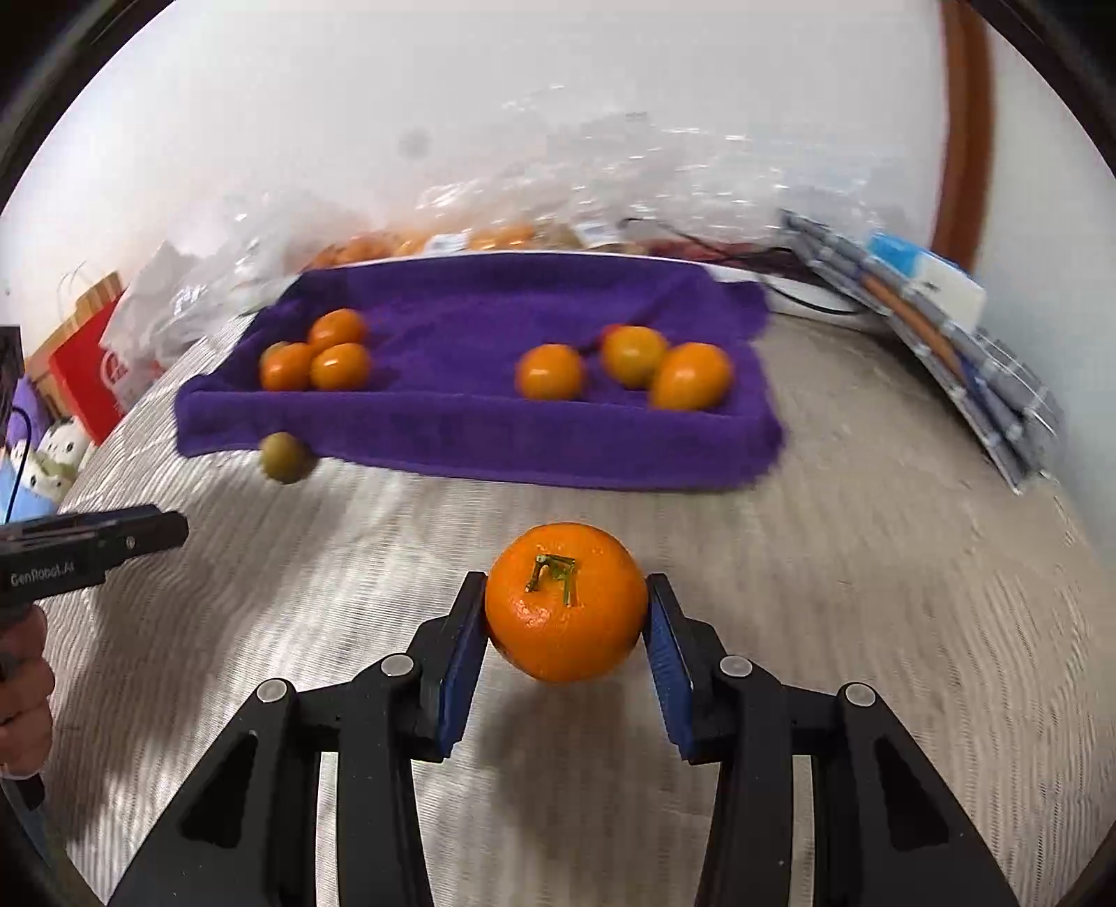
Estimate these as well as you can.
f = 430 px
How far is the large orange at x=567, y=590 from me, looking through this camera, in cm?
Somewhere near 9.4 cm.
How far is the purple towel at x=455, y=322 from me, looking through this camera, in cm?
Somewhere near 29.5 cm.
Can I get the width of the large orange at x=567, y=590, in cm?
The large orange at x=567, y=590: about 3.8 cm.
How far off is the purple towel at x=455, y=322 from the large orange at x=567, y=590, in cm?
That's roughly 25.7 cm.
